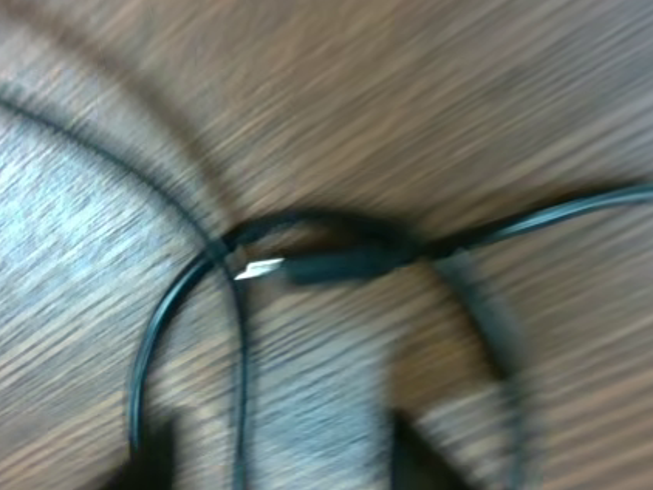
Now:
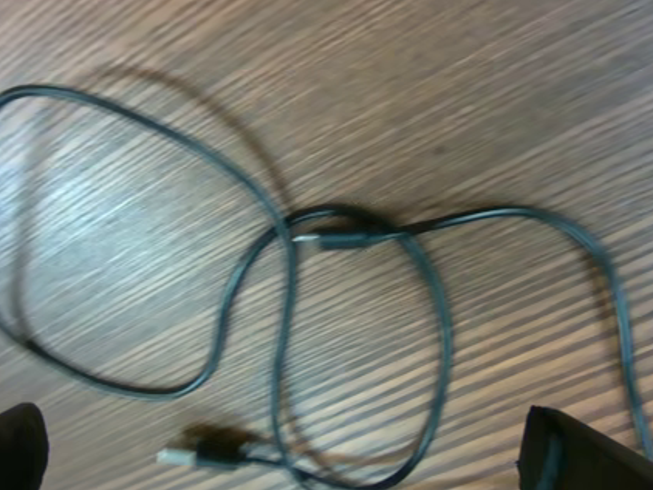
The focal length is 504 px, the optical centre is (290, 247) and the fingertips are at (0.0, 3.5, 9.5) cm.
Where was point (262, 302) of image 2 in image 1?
[200, 379]
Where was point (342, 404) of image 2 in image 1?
out of view
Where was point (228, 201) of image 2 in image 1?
[117, 213]
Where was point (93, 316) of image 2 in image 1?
out of view
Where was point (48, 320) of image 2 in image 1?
out of view
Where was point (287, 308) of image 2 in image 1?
[244, 386]
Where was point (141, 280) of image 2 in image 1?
out of view
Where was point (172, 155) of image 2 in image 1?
[4, 138]
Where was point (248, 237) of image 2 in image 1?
[162, 272]
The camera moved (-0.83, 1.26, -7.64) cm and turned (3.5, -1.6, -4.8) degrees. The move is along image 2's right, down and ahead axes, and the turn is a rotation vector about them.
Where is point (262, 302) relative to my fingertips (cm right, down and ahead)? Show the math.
Same point in image 1: (200, 379)
Lens distortion: small
With the camera's turn undone = (200, 379) rotated by (-3.5, 1.6, 4.8) degrees = (201, 404)
Disparity in y = 404 - 302 = 102 px
Pixels from centre = 404 - 247 = 157 px
Depth = (focal length * move down - pixels from centre * move ahead) / disparity = (504 * 1.26 - 157 * (-7.64)) / 102 = (635.04 - (-1199.48)) / 102 = 1834.52 / 102 = 18.0 cm
Right of the camera = (x - centre x) * depth / focal length = (262 - 290) * 18.0 / 504 = -1.0 cm
Down from the camera = (y - centre y) * depth / focal length = (302 - 247) * 18.0 / 504 = 2.0 cm
From the fingertips = (right, down, depth) - fingertips = (-1.0, 2.0, 18.0) - (0.0, 3.5, 9.5) = (-1.0, -1.5, 8.5) cm
Would the fingertips close on that exact spot? no
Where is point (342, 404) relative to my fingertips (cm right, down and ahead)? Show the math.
Same point in image 1: out of view, so can't triangulate
Depth by eye ~ 18.5 cm
Right of the camera = (x - centre x) * depth / focal length = (342 - 290) * 18.5 / 504 = 1.9 cm
Down from the camera = (y - centre y) * depth / focal length = (404 - 247) * 18.5 / 504 = 5.8 cm
From the fingertips = (right, down, depth) - fingertips = (1.9, 5.8, 18.5) - (0.0, 3.5, 9.5) = (1.9, 2.3, 9.0) cm
Would the fingertips close on that exact spot? no
